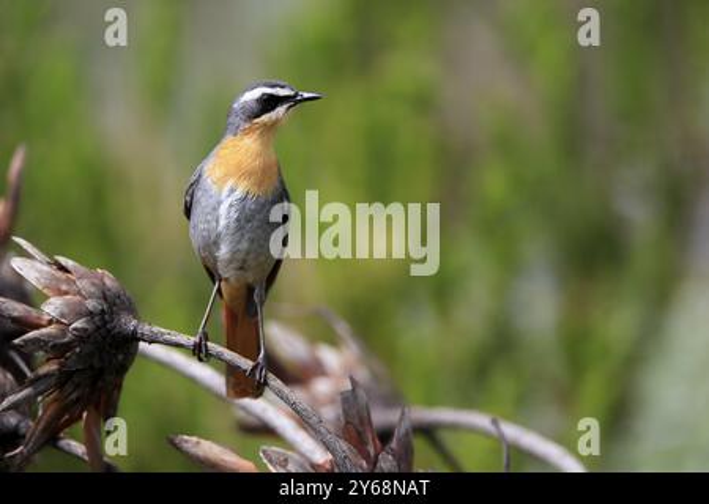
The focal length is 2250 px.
Could you check if the bird @ (243, 226) is closer to the camera than 2 m? (yes/no) yes
Please give distance of the twig @ (271, 381) from the bird @ (243, 226). That's roughly 0.140 m.
How far off is the twig @ (271, 381) from whoever took this picture? It's about 1.038 m away.
Work out how far the dried protea flower head @ (293, 462) is from the camera's viewpoint. Looks like 1.120 m.
